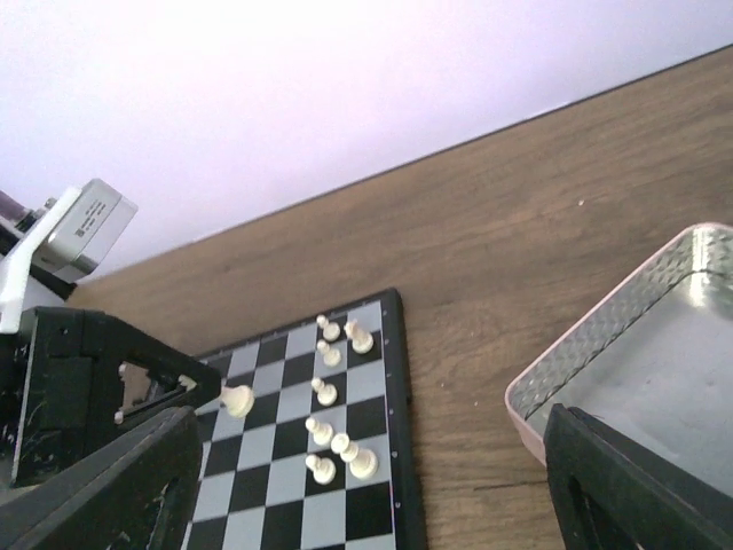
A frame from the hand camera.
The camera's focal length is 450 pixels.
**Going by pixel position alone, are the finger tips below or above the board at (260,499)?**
Above

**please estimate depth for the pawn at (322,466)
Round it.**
30 cm

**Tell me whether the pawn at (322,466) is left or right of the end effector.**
Left

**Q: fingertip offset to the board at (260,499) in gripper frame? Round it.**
8 cm to the left / 21 cm down / 15 cm forward

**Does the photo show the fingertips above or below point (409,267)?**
Below

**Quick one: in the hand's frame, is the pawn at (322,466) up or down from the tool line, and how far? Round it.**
18 cm down

